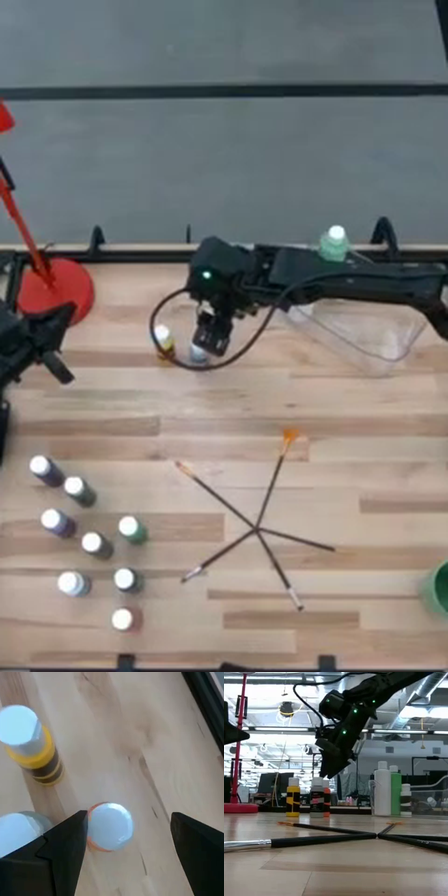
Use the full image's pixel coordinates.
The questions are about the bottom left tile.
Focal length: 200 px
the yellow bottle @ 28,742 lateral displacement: 6.1 cm to the left
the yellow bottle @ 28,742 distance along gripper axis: 2.8 cm
